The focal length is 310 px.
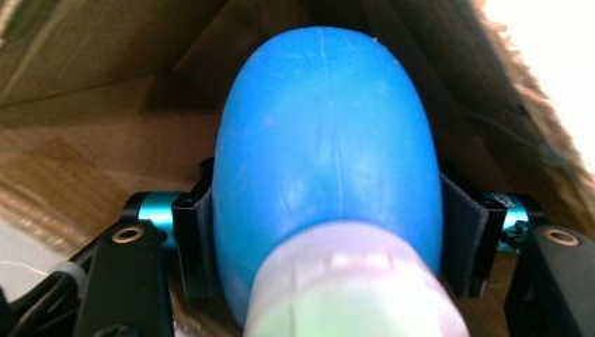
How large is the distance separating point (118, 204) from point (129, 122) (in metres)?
0.054

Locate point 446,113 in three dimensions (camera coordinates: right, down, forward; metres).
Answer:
(0.042, -0.016, 0.085)

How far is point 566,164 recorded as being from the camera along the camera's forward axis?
0.065 meters

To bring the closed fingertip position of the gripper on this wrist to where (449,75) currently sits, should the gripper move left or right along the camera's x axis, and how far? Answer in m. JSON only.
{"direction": "right", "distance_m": 0.032}

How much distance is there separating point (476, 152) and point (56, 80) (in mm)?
121

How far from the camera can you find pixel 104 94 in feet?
0.382

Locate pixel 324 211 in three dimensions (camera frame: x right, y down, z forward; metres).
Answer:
(0.006, 0.010, 0.070)

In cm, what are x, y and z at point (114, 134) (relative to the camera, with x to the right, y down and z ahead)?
(-6.4, -1.2, 10.6)

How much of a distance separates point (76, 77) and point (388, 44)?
104 millimetres

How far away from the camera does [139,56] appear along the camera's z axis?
0.424ft

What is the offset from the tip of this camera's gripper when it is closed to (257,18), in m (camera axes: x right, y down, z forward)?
(-0.036, -0.106, 0.085)

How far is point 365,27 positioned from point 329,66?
6.1 centimetres

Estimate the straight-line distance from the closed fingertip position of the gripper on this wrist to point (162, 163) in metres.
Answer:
0.063

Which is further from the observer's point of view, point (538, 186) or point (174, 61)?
point (174, 61)

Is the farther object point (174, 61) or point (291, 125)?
point (174, 61)

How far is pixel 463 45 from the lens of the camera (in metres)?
0.066

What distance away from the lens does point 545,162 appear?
7.0cm

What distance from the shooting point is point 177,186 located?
0.116 meters

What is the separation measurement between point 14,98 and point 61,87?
17 millimetres

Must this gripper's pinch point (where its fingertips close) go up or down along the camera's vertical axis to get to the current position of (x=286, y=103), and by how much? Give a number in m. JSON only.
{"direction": "up", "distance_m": 0.024}

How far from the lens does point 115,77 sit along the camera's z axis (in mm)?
125

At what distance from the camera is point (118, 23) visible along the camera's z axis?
0.091 metres

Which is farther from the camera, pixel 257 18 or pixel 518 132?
pixel 257 18

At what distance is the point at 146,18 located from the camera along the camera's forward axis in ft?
0.351

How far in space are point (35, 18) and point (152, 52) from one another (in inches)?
3.29
